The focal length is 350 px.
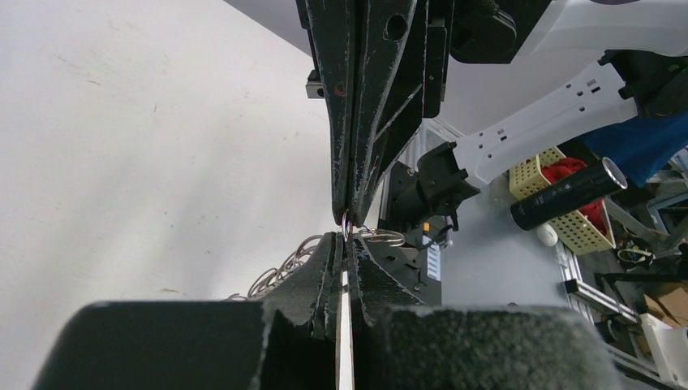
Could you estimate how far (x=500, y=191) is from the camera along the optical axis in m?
0.82

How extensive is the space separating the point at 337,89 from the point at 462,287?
523 millimetres

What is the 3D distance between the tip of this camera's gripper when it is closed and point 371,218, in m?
0.41

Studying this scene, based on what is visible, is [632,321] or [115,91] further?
[632,321]

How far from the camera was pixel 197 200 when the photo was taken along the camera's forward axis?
41.3 centimetres

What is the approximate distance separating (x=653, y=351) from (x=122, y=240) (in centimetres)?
108.0

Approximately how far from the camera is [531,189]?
2.621 feet

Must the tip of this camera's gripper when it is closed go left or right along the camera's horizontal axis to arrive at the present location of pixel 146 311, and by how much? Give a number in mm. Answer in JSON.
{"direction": "left", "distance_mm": 18}

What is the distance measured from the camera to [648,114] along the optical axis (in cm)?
37.0

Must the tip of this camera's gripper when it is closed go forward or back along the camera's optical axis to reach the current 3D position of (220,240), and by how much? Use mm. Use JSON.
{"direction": "forward", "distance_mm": 255}

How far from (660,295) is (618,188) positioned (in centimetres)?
316.8

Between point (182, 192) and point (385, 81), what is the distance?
13.37 inches

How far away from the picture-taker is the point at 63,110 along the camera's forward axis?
37.8cm

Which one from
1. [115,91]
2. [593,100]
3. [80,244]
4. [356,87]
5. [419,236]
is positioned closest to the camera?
[356,87]

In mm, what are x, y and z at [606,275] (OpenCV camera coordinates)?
(2271, 681, 3069)

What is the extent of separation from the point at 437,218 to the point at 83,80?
1.806 feet

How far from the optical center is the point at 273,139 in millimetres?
518

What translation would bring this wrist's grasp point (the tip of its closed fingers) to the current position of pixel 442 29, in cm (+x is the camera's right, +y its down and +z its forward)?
(4.6, -9.8, 1.7)

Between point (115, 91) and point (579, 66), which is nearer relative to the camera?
point (115, 91)

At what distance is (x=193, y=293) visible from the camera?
1.193 ft

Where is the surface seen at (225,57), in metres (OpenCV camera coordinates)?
(-0.191, -0.218, 0.545)

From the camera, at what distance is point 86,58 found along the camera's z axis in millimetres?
420

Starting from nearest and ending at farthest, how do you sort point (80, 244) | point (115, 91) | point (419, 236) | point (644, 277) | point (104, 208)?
point (80, 244)
point (104, 208)
point (115, 91)
point (419, 236)
point (644, 277)

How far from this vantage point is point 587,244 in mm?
852

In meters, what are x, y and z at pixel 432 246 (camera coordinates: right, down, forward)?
(0.140, 0.082, 0.595)

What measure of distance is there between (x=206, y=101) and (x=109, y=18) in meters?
0.16

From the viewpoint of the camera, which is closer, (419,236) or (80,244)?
(80,244)
